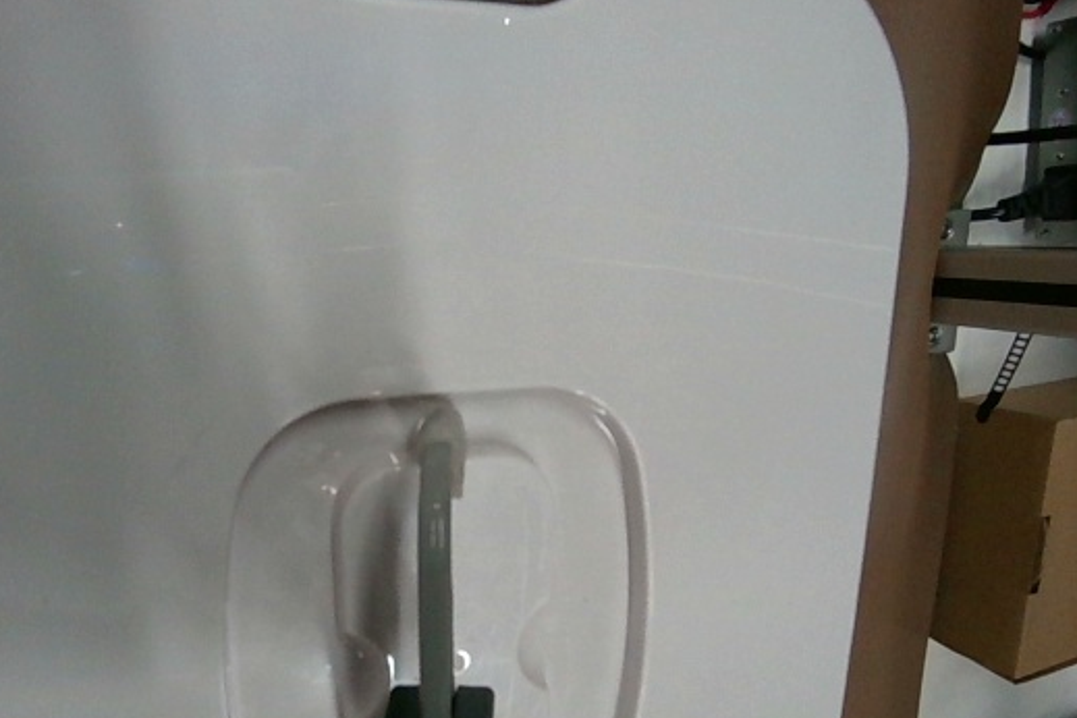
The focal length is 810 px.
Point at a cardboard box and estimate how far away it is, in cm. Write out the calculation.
Pixel: (1044, 573)
Edge pixels: (1039, 387), (1039, 673)
Span in pixels = 673 - 387 = 286 px
Real span ≈ 17.7 cm
Depth = focal length × real span / span in pixels = 810 × 17.7 / 286 = 50.1 cm
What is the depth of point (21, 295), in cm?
15.1
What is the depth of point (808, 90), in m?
0.20
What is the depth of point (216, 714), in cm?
18.3
